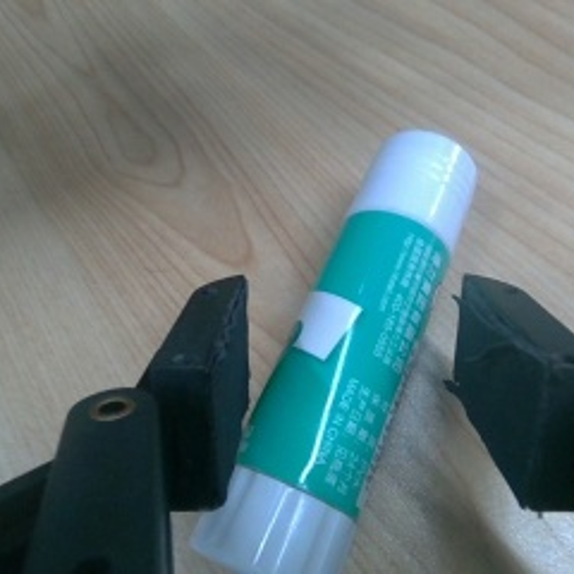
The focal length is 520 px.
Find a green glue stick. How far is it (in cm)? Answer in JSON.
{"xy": [281, 529], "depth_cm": 8.1}
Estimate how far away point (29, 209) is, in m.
0.152
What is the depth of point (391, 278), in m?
0.102
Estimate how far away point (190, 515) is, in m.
0.088
